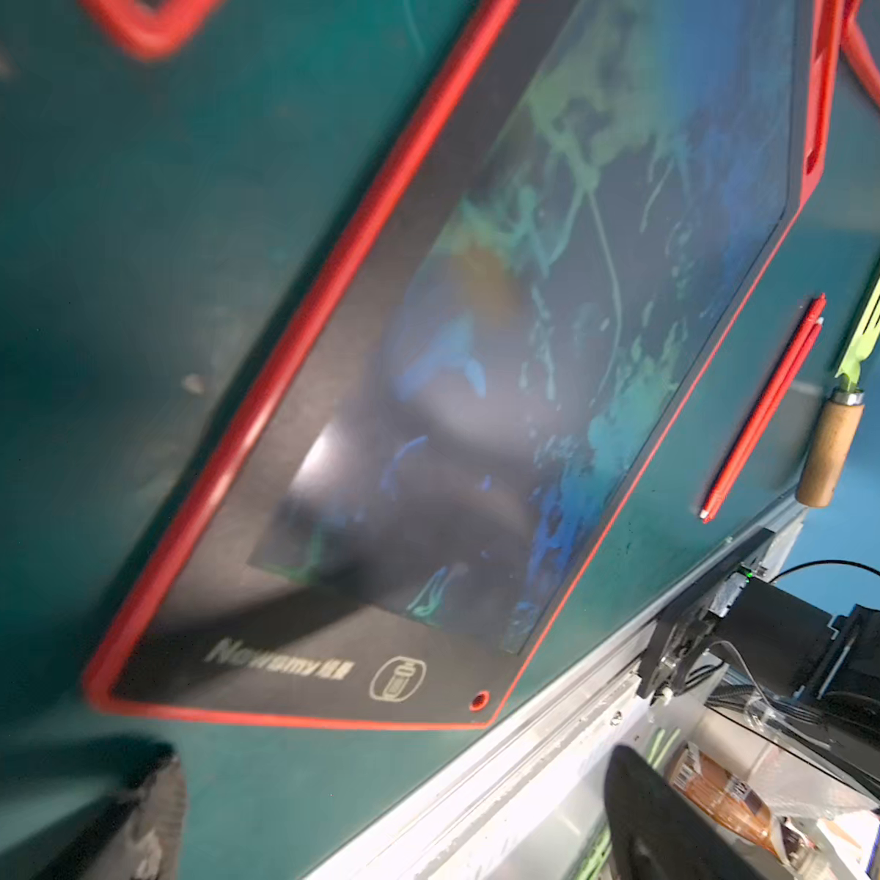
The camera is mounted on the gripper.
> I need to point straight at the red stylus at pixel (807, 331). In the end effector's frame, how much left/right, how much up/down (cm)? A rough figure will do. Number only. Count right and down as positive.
20, -4
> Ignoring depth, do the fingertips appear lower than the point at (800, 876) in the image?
no
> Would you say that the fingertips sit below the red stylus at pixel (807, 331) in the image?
yes
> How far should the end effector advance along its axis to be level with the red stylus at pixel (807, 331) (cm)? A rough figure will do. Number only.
18
